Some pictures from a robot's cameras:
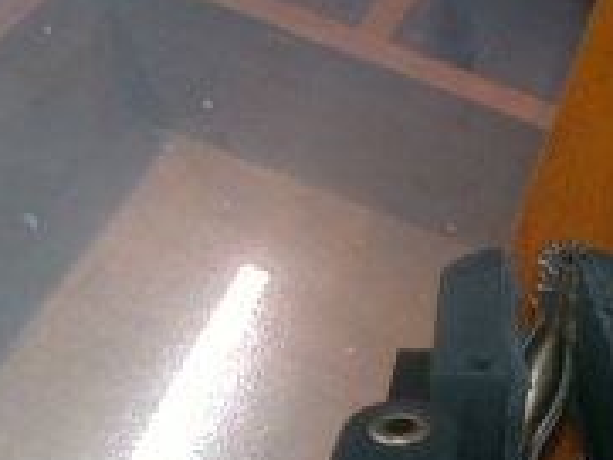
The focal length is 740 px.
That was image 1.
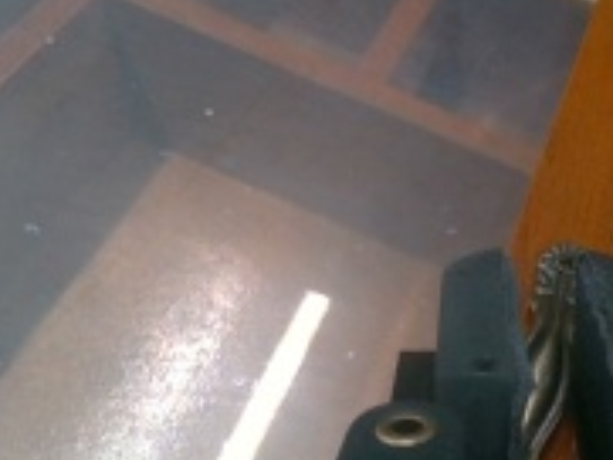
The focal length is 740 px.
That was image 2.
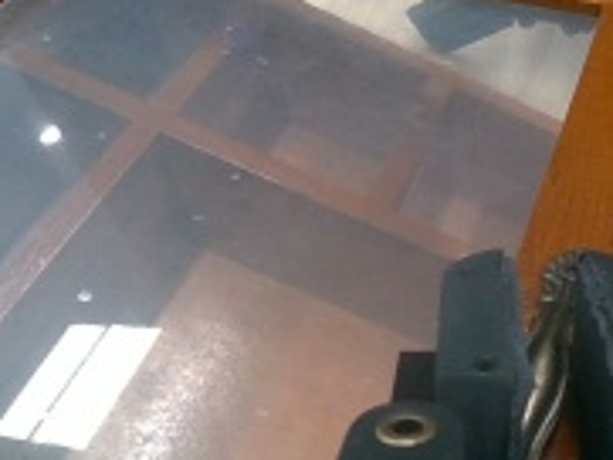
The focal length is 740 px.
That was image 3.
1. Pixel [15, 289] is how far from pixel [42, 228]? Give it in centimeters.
1.8 centimetres
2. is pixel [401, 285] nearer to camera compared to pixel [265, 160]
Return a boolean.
true
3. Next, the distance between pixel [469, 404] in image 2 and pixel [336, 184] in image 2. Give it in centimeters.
11.9 centimetres
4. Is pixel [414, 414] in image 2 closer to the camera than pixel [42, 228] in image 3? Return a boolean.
true
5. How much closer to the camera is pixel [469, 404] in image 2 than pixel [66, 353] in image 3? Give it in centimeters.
8.1 centimetres
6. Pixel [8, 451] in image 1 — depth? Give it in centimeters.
13.7 centimetres
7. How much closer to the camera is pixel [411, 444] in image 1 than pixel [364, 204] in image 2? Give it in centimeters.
12.0 centimetres
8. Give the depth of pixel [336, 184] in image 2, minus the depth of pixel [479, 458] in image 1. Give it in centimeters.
11.5 centimetres
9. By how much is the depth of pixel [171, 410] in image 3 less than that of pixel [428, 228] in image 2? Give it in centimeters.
4.0 centimetres
